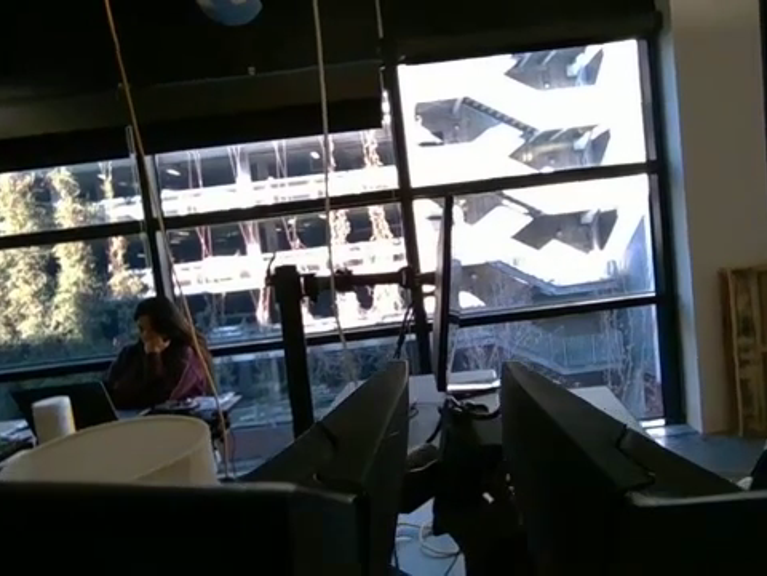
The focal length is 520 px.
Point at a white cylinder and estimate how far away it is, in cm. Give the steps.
Pixel: (152, 448)
Endpoints: (27, 451), (211, 451)
Size in the image = 211 - 27 = 184 px
True size ≈ 15.5 cm
Depth = focal length · true size / size in the image = 520 · 15.5 / 184 = 43.8 cm
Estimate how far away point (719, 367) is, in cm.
316.7
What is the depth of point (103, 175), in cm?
312.2
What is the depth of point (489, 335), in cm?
343.4
